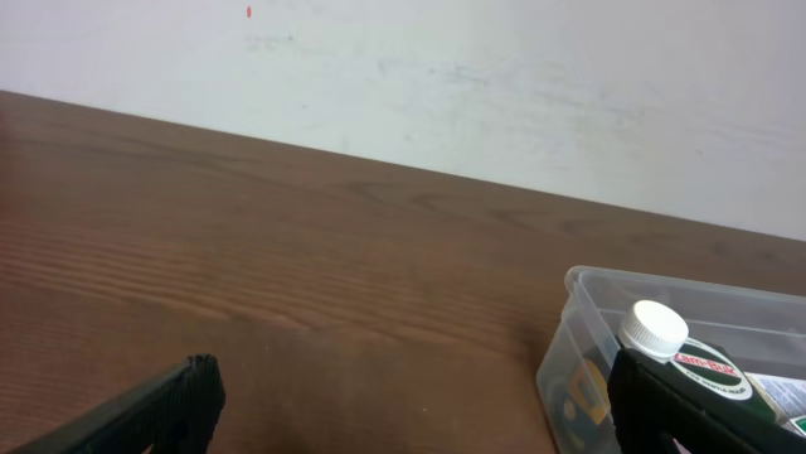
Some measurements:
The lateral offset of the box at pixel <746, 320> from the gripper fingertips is 26 centimetres to the right.
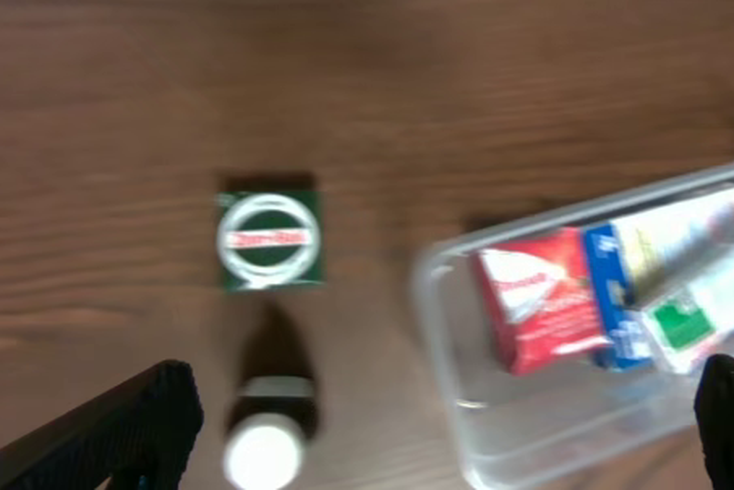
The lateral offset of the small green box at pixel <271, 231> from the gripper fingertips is 10 centimetres to the left.
